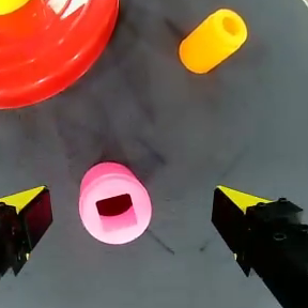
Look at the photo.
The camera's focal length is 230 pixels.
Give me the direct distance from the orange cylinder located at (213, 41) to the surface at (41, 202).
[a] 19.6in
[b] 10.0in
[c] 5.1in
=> c
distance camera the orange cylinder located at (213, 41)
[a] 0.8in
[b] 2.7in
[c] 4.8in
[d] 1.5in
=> c
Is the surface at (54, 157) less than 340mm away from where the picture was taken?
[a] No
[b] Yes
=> b
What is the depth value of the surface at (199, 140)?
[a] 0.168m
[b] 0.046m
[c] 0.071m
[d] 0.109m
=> a
